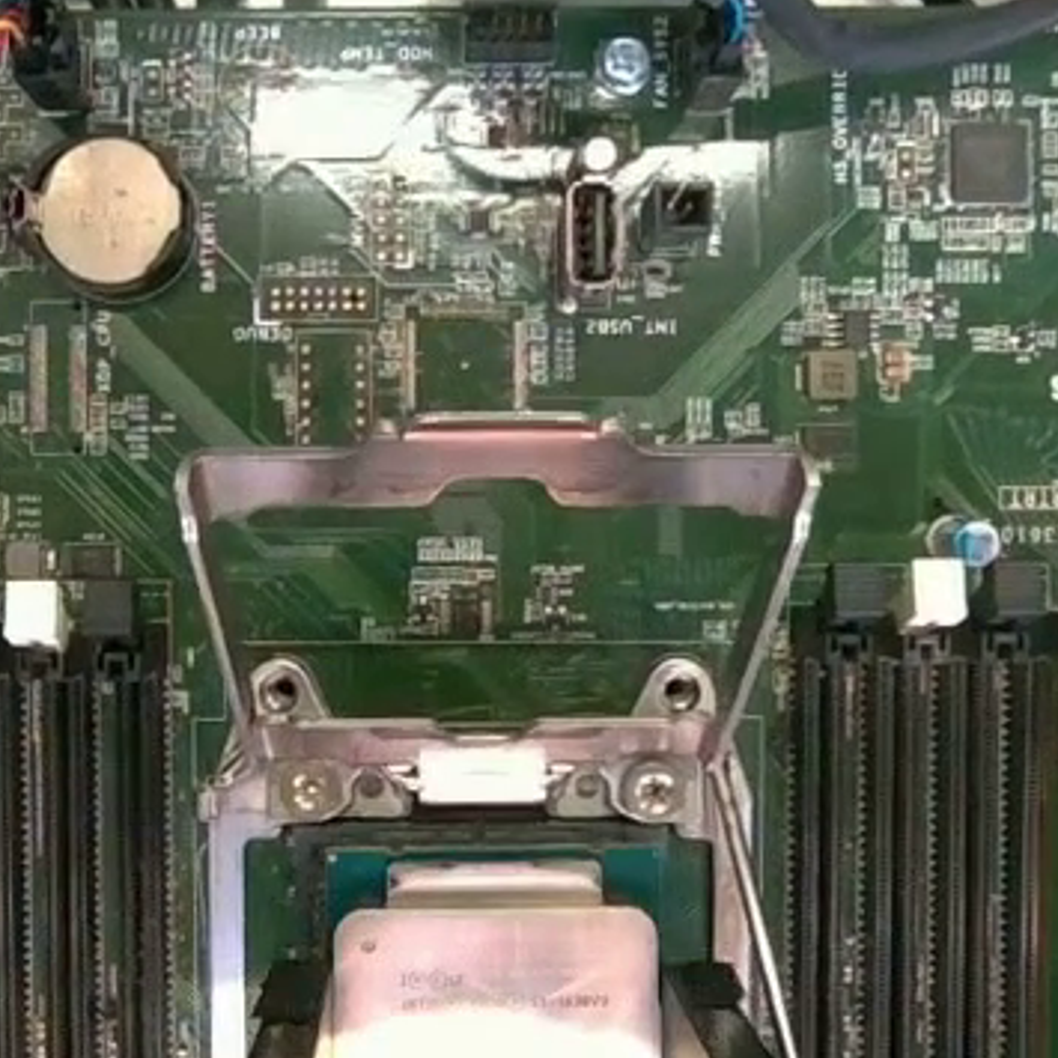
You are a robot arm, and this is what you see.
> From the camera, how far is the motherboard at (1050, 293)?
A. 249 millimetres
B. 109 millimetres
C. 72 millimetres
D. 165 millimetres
D.
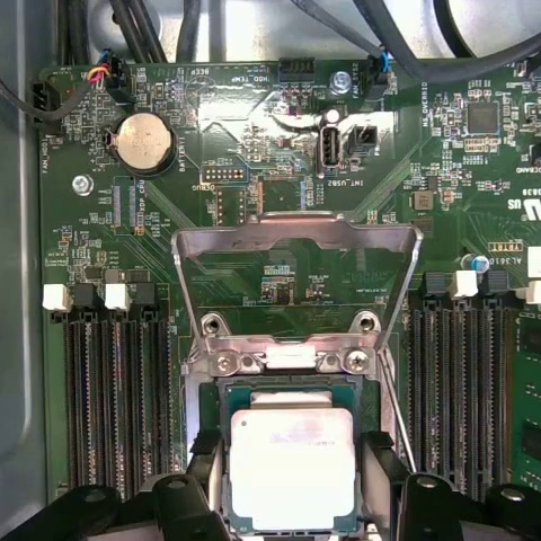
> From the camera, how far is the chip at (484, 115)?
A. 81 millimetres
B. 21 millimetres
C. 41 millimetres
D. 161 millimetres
D.
